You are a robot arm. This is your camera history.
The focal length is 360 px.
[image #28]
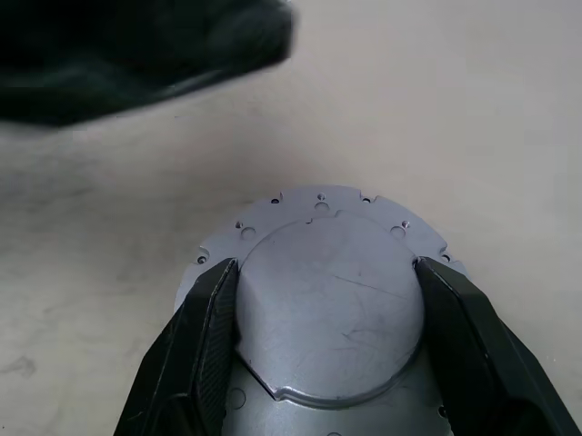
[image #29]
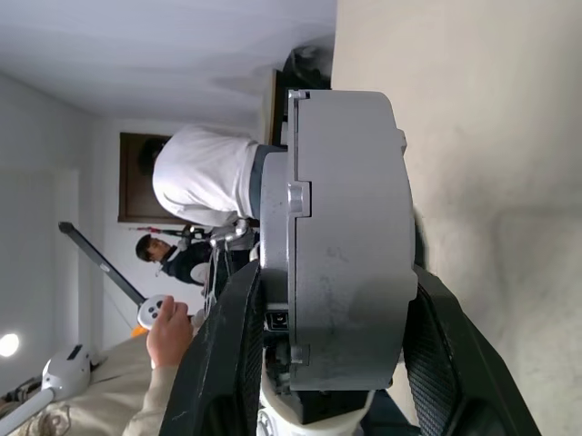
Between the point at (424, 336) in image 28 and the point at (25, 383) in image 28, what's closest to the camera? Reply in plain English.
Of the point at (25, 383) in image 28 and the point at (424, 336) in image 28, the one nearer the lens is the point at (424, 336) in image 28.
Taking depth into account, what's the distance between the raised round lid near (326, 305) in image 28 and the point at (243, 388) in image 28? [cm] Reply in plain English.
The raised round lid near (326, 305) in image 28 and the point at (243, 388) in image 28 sit about 2.9 centimeters from each other.
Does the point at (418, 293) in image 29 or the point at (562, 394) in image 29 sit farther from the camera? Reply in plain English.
Given the point at (418, 293) in image 29 and the point at (562, 394) in image 29, the farther one from the lens is the point at (562, 394) in image 29.
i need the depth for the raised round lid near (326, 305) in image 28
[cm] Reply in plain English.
From the look of it, the raised round lid near (326, 305) in image 28 is 9.3 centimeters from the camera.
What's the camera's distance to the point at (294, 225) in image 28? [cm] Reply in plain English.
Looking through the camera, the point at (294, 225) in image 28 is about 10.9 centimeters away.
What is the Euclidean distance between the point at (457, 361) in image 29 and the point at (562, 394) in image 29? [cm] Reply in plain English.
Measured point to point, the point at (457, 361) in image 29 and the point at (562, 394) in image 29 are 17.5 centimeters apart.
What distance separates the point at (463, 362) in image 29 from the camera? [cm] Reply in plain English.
Seen from the camera, the point at (463, 362) in image 29 lies at a depth of 6.4 centimeters.
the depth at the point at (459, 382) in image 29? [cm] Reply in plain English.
Seen from the camera, the point at (459, 382) in image 29 lies at a depth of 6.2 centimeters.
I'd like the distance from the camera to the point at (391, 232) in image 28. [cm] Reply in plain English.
In camera coordinates, the point at (391, 232) in image 28 has a depth of 11.1 centimeters.
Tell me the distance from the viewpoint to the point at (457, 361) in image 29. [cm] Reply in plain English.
The point at (457, 361) in image 29 lies at roughly 6.4 centimeters from the camera.
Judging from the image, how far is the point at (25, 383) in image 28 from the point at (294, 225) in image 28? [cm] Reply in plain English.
The point at (25, 383) in image 28 and the point at (294, 225) in image 28 are 10.4 centimeters apart.
